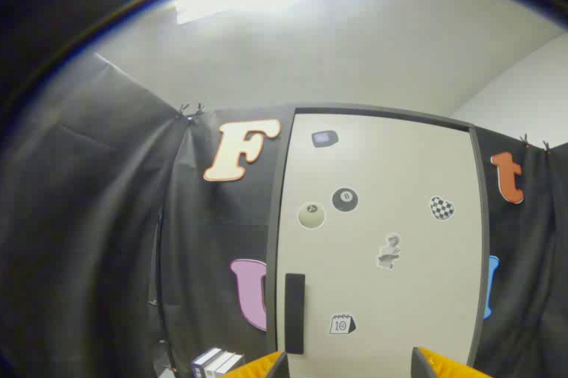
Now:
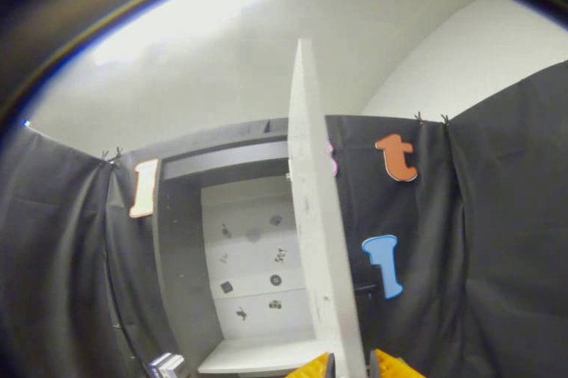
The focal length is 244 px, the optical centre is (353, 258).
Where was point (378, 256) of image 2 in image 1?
hidden
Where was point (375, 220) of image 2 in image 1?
hidden
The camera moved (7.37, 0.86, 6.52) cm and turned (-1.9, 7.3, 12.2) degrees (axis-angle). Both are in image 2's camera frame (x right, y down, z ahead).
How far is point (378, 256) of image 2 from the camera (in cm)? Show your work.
Same point in image 1: hidden, so can't triangulate
Estimated depth ≈ 45.3 cm
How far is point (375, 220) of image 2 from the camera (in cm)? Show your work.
Same point in image 1: hidden, so can't triangulate
Estimated depth ≈ 44.7 cm
